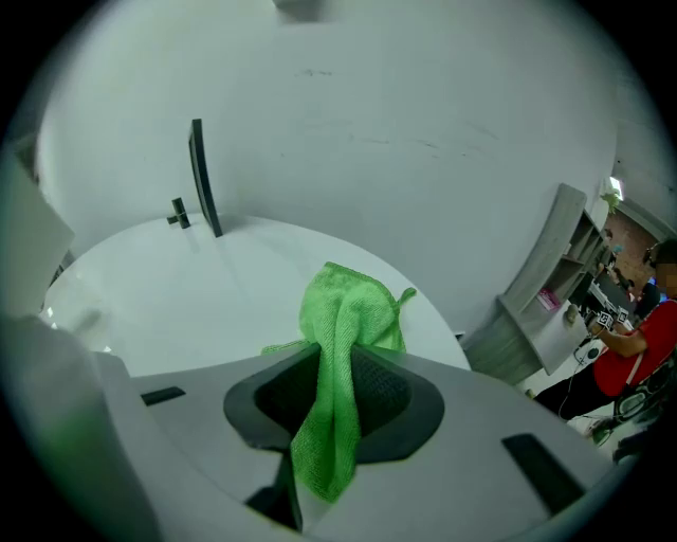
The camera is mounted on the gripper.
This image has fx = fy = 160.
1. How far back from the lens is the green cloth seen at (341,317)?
118 mm
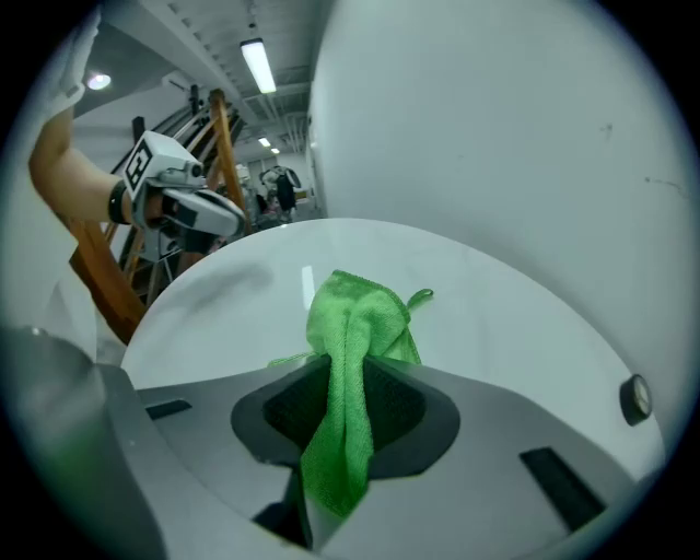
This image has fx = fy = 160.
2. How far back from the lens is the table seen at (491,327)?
127 mm
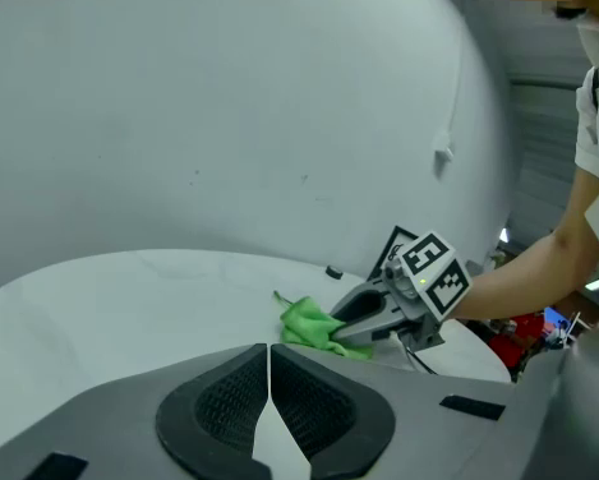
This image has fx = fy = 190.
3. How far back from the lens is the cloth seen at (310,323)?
231 mm
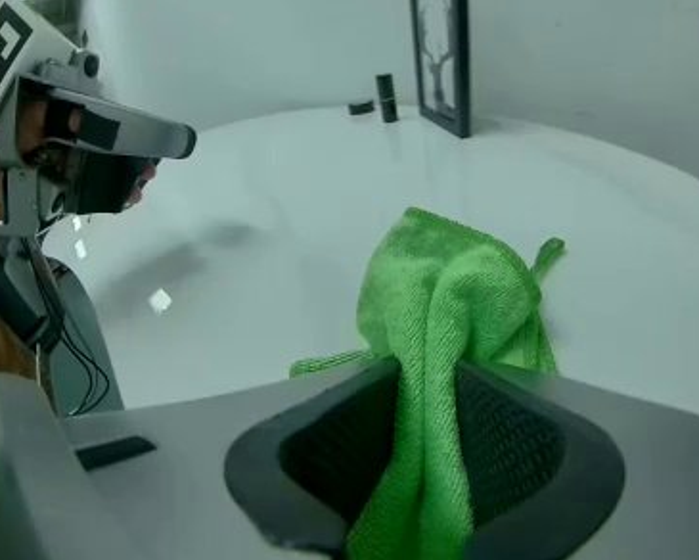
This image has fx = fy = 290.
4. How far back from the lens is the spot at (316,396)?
88 mm
